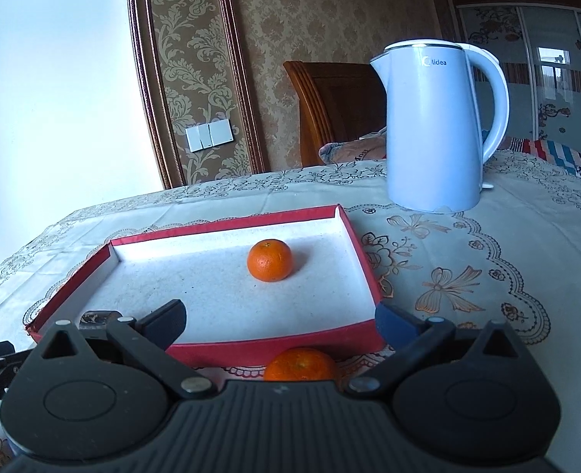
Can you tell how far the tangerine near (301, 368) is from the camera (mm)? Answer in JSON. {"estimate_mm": 147}
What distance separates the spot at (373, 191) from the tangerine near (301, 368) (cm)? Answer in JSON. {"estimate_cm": 35.7}
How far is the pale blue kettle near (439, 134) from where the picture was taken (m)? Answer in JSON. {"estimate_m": 0.318}
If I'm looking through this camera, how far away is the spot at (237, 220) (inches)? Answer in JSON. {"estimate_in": 13.3}
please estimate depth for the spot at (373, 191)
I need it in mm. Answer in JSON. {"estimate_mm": 447}
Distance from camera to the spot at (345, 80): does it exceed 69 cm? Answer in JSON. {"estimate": true}
